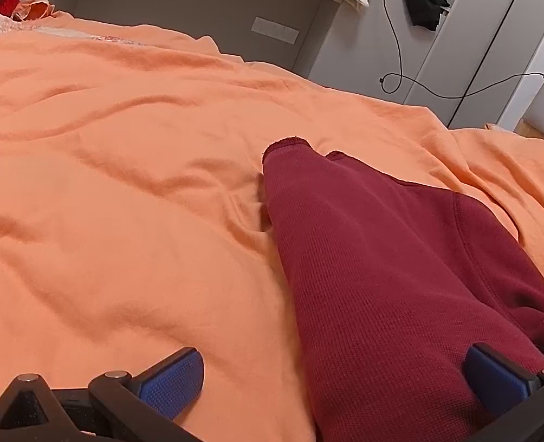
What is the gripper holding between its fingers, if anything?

Nothing; it's open

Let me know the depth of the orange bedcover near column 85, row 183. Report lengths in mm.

Around 247 mm.

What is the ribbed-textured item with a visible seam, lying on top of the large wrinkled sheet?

It is a piece of clothing made of knitted fabric.

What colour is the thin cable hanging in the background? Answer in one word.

Black

